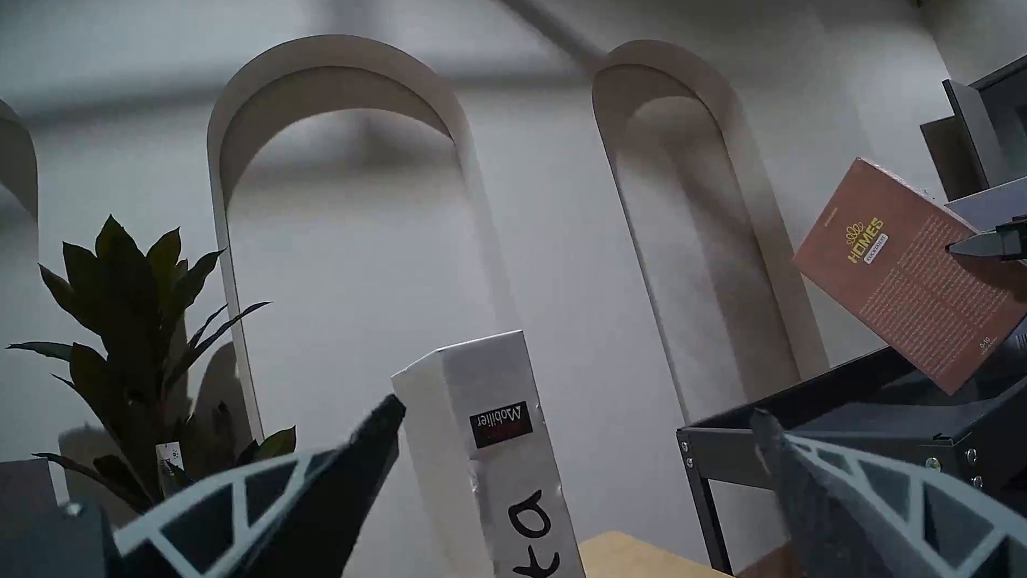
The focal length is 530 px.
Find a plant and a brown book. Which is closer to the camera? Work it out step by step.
Plant: pixel (130, 297), depth ≈ 99.8 cm
Brown book: pixel (875, 251), depth ≈ 65.0 cm
Comparison: 65.0 < 99.8
Answer: brown book
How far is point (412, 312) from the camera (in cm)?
172.4
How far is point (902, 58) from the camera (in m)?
3.49
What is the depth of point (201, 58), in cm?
142.6
